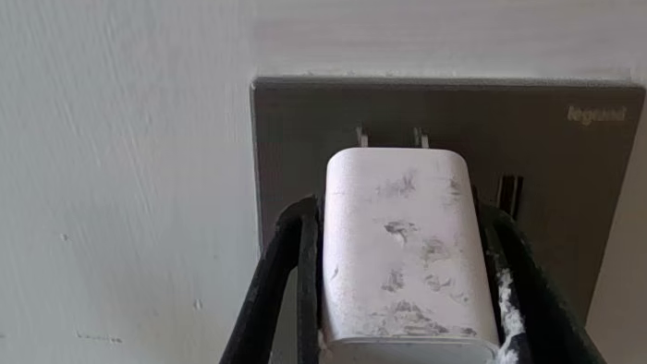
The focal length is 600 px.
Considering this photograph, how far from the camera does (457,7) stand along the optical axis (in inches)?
5.14

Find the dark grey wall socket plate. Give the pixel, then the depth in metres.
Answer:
(565,173), 0.137 metres

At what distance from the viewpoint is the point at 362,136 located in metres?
0.134

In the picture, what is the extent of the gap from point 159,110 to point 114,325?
0.065 meters

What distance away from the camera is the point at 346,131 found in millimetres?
136

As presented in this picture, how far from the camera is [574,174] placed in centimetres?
13.7

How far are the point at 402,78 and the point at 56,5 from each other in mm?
76

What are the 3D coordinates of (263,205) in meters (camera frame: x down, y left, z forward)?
(0.006, 0.014, 0.144)

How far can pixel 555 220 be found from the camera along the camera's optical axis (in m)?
0.142

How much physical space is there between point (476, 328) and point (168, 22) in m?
0.093

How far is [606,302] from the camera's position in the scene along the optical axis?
0.514ft

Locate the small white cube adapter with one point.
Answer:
[396, 276]

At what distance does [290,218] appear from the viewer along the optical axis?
11.6 centimetres

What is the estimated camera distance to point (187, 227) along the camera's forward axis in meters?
0.154

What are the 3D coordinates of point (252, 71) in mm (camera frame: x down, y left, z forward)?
(-24, 16, 138)

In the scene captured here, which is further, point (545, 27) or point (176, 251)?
point (176, 251)

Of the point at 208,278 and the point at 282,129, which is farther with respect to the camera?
the point at 208,278

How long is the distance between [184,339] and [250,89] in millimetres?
75
